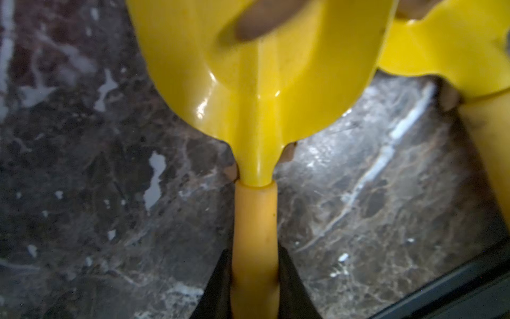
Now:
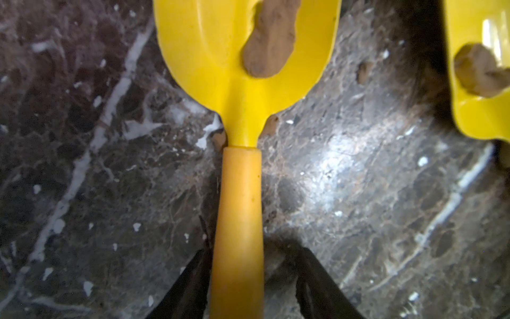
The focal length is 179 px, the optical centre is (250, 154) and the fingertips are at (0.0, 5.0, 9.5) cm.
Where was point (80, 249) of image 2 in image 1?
[15, 217]
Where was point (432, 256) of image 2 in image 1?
[362, 216]
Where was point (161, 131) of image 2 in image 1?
[57, 96]
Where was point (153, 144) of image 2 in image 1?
[53, 110]
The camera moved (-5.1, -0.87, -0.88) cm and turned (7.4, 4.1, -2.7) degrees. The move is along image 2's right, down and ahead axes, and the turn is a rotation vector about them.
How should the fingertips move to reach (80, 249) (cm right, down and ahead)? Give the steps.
In image 1: (15, 217)
Lens distortion: small
Without the rotation = (15, 217) rotated by (-7.4, -4.1, 2.7) degrees = (-43, 240)
Shift in x = -43 - 80 = -123 px
Pixels from centre = -43 - 250 = -293 px
Depth = (focal length * move right - pixels from centre * move ahead) / shift = (179 * (-5.1) - (-293) * (-0.88)) / (-123) = (-912.9 - 257.84) / (-123) = -1170.74 / (-123) = 9.5 cm
Right of the camera ≈ -9.1 cm
Down from the camera ≈ 4.7 cm
Offset = (right, down, depth) - fingertips = (-9.1, 4.7, 9.5) - (0.0, 5.0, 9.5) = (-9.1, -0.3, 0.0) cm
Between the fingers? no
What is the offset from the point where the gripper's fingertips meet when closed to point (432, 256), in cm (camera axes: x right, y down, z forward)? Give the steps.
In image 1: (362, 216)
Lens distortion: small
Without the rotation = (362, 216) rotated by (-7.4, -4.1, 2.7) degrees = (347, 245)
Shift in x = 347 - 432 = -85 px
Pixels from centre = 347 - 250 = 97 px
Depth = (focal length * move right - pixels from centre * move ahead) / shift = (179 * (-5.1) - 97 * (-0.88)) / (-85) = (-912.9 - (-85.36)) / (-85) = -827.54 / (-85) = 9.7 cm
Right of the camera ≈ 10.0 cm
Down from the camera ≈ 5.2 cm
Offset = (right, down, depth) - fingertips = (10.0, 5.2, 9.7) - (0.0, 5.0, 9.5) = (10.0, 0.2, 0.2) cm
Between the fingers? no
